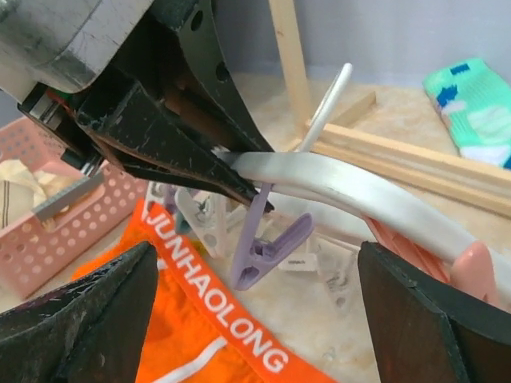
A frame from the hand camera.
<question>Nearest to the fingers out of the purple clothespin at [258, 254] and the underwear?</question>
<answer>purple clothespin</answer>
